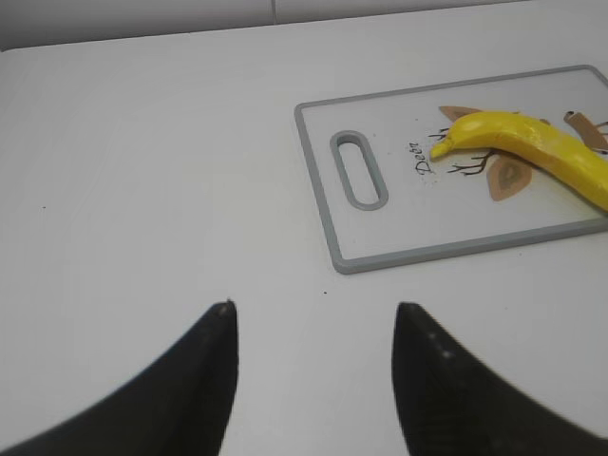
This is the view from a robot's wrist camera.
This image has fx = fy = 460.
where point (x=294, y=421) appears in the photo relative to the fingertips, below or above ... Below.
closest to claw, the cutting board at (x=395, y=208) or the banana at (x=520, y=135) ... The cutting board.
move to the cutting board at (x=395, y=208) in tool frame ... 0.078 m to the right; 0.073 m down; 0.303 m forward.
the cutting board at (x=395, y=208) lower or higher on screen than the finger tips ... Higher.
